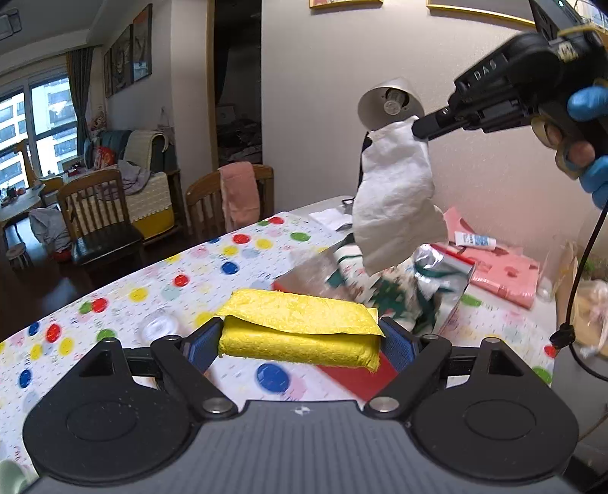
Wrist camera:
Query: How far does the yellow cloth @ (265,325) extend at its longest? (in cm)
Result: Estimated 7.2 cm.
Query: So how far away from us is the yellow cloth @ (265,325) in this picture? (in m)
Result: 0.122 m, roughly.
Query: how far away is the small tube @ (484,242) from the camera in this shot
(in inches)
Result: I'd say 24.7 in.
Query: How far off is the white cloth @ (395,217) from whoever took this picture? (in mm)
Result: About 229 mm.
